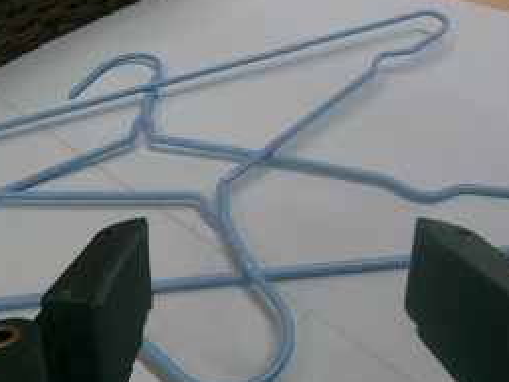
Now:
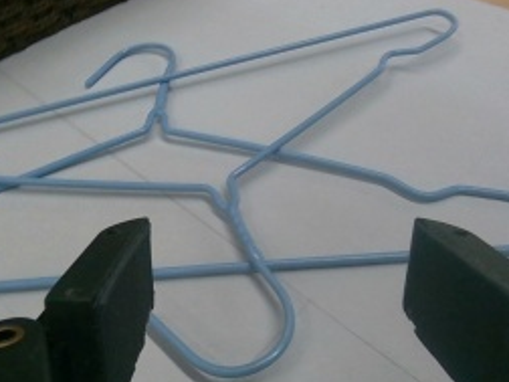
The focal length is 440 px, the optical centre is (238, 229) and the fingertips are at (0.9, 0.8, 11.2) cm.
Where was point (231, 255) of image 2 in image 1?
[223, 265]
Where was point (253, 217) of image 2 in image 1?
[246, 224]
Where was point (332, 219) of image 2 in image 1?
[329, 223]
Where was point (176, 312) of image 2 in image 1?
[165, 328]
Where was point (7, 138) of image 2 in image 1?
out of view
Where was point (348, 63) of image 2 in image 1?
[339, 66]
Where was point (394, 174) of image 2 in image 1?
[394, 175]
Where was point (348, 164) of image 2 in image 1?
[344, 166]
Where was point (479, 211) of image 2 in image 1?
[486, 210]
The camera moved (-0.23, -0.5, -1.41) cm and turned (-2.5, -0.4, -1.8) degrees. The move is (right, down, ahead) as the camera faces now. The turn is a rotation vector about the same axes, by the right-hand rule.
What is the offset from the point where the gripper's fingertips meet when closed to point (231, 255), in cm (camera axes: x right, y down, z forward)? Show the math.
Match in image 1: (223, 265)
Lens distortion: small
Without the rotation = (223, 265) rotated by (2.5, 0.4, 1.8) degrees = (225, 245)
Disparity in y = 245 − 255 = -10 px
Pixels from centre = 245 − 229 = 16 px
Depth = (focal length × move down − pixels from centre × move ahead) ÷ disparity = (440 × (-0.5) − 16 × (-1.41)) ÷ (-10) = (-220 − (-22.56)) ÷ (-10) = -197.44 ÷ (-10) = 19.7 cm
Right of the camera = (x − centre x) × depth ÷ focal length = (231 − 238) × 19.7 ÷ 440 = -0.3 cm
Down from the camera = (y − centre y) × depth ÷ focal length = (255 − 229) × 19.7 ÷ 440 = 1.2 cm
From the fingertips = (right, down, depth) − fingertips = (-0.3, 1.2, 19.7) − (0.9, 0.8, 11.2) = (-1.2, 0.4, 8.5) cm
Between the fingers? no
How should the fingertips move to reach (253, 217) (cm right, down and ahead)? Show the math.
Match in image 1: (246, 224)
Lens distortion: small
Without the rotation = (246, 224) rotated by (2.5, 0.4, 1.8) degrees = (250, 205)
Disparity in y = 205 − 217 = -12 px
Pixels from centre = 205 − 229 = -24 px
Depth = (focal length × move down − pixels from centre × move ahead) ÷ disparity = (440 × (-0.5) − (-24) × (-1.41)) ÷ (-12) = (-220 − 33.84) ÷ (-12) = -253.84 ÷ (-12) = 21.2 cm
Right of the camera = (x − centre x) × depth ÷ focal length = (253 − 238) × 21.2 ÷ 440 = 0.7 cm
Down from the camera = (y − centre y) × depth ÷ focal length = (217 − 229) × 21.2 ÷ 440 = -0.6 cm
From the fingertips = (right, down, depth) − fingertips = (0.7, -0.6, 21.2) − (0.9, 0.8, 11.2) = (-0.2, -1.4, 10.0) cm
Between the fingers? no
